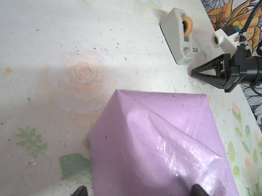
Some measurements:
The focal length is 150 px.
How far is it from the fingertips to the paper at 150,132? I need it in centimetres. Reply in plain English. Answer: Distance is 3.9 cm.
